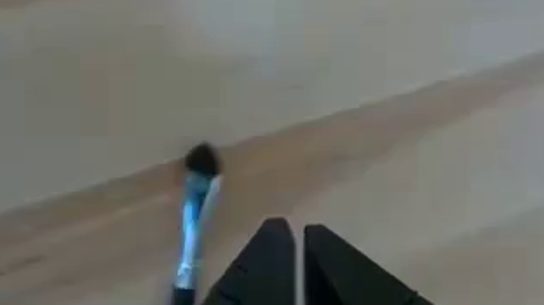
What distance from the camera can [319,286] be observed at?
0.087 meters

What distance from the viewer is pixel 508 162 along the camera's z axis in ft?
0.506

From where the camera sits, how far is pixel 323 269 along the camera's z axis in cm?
8.5

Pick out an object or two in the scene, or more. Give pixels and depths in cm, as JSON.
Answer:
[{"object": "stick", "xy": [192, 227], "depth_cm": 13.0}]

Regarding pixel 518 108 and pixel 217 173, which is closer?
pixel 217 173

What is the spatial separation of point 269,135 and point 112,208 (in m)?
0.039

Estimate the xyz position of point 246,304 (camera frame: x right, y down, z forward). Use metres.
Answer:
(-0.003, 0.019, 0.072)

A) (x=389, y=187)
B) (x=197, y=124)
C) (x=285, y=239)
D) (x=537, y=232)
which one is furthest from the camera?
(x=537, y=232)

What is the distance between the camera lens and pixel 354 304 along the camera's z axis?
0.073 metres

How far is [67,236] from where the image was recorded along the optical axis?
12.1cm

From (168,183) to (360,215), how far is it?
0.050m

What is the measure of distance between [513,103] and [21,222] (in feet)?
0.404

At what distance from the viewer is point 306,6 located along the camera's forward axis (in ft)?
0.407

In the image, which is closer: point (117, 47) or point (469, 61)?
point (117, 47)

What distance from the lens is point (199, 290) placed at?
0.135 m

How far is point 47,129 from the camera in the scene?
0.374ft

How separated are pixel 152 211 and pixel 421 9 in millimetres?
78

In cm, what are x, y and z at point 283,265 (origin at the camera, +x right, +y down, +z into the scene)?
(0.2, 1.7, 8.5)
